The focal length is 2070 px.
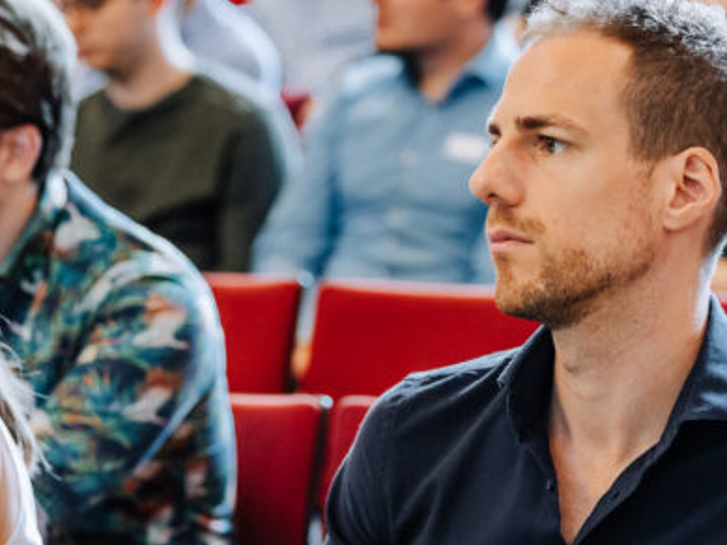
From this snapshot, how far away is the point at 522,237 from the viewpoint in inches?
72.6

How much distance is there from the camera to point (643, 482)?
1766 millimetres

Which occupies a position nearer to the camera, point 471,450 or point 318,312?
point 471,450

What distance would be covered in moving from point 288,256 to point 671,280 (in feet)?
8.14

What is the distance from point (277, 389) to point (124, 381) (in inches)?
28.3

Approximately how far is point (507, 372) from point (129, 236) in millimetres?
845

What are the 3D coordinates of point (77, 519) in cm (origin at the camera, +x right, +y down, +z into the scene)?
(-36, 31, 258)

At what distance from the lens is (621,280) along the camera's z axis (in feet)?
6.00

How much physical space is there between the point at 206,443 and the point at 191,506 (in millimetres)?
96

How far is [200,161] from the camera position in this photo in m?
4.30

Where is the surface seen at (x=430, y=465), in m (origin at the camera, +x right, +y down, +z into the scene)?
(0.06, 0.18, 1.88)

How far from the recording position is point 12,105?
248 cm

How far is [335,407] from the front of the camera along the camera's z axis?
2921mm

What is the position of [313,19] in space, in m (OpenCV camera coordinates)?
(-0.17, -0.87, 7.20)

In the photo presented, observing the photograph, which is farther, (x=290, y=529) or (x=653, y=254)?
(x=290, y=529)

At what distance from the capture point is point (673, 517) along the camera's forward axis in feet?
5.75

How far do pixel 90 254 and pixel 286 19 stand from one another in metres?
4.77

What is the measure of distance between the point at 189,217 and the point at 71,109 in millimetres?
1756

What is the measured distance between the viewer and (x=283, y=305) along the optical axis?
10.5 ft

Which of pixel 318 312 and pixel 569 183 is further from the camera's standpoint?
pixel 318 312

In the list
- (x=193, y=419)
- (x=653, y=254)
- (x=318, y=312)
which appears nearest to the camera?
(x=653, y=254)

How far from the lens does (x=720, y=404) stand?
5.78 feet

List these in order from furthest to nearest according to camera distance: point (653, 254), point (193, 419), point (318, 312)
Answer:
point (318, 312) → point (193, 419) → point (653, 254)
